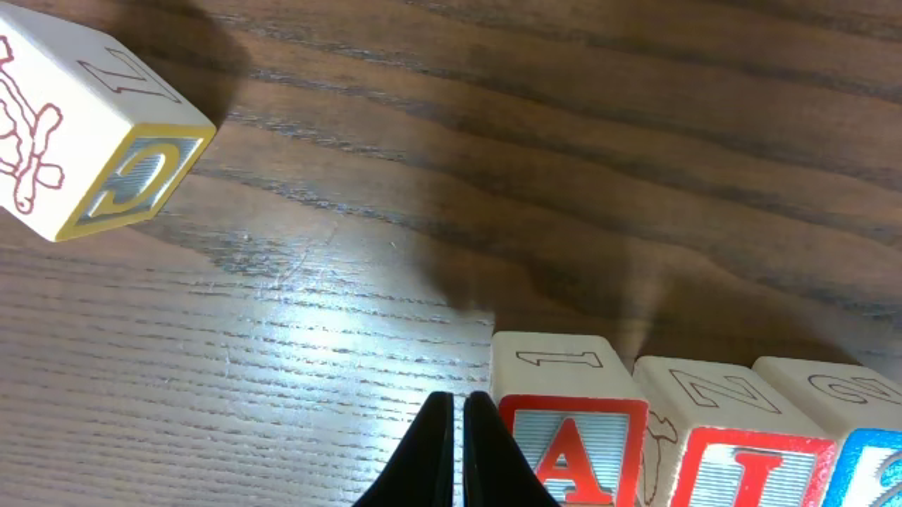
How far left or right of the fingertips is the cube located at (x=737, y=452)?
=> Right: 0.056 meters
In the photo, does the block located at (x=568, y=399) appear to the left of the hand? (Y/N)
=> N
